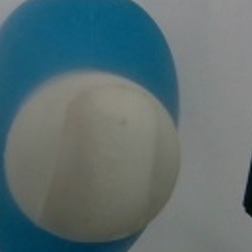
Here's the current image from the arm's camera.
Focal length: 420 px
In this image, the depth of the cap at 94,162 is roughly 71 mm.
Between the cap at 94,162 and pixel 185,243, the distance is 248 mm.
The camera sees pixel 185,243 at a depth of 304 mm.
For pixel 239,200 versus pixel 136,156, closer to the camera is pixel 136,156.
